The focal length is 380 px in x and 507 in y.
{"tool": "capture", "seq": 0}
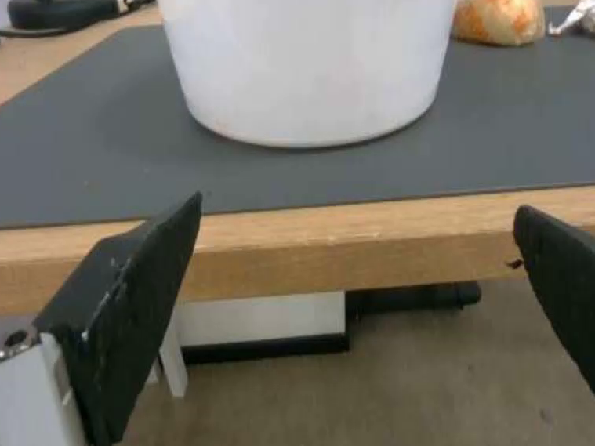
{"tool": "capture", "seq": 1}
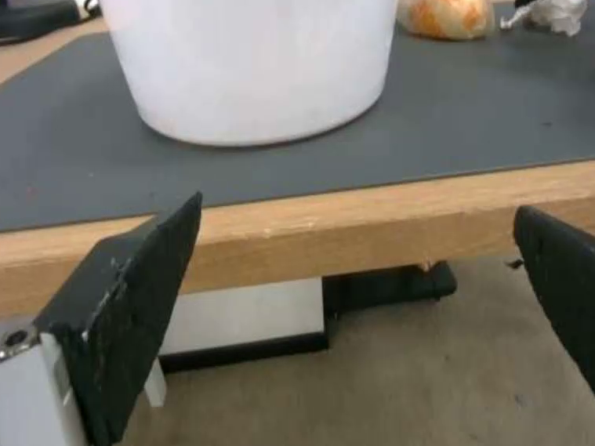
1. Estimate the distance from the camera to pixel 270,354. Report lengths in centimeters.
approx. 115.0 cm
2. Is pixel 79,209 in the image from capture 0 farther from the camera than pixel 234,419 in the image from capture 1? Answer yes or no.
no
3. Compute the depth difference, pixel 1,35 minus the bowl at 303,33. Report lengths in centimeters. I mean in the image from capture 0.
approx. 33.5 cm
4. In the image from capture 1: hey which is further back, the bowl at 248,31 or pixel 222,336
pixel 222,336
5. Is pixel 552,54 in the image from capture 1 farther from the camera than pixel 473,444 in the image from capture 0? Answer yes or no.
no
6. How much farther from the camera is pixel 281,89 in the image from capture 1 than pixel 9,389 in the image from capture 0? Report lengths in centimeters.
15.3 cm
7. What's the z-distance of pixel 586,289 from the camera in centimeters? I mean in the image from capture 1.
approx. 8.4 cm
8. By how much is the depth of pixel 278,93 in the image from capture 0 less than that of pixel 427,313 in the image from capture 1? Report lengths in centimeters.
98.9 cm
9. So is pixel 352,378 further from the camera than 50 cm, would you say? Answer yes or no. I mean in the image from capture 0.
yes
